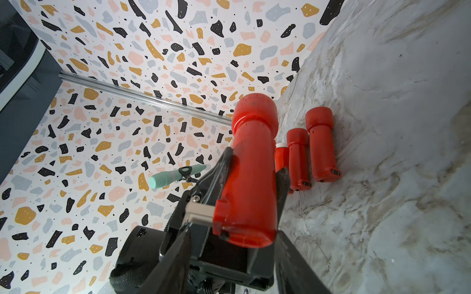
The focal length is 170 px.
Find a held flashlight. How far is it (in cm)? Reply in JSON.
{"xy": [250, 173], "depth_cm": 10.2}
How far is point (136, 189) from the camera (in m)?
0.688
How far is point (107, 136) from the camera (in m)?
0.734
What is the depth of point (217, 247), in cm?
13.4
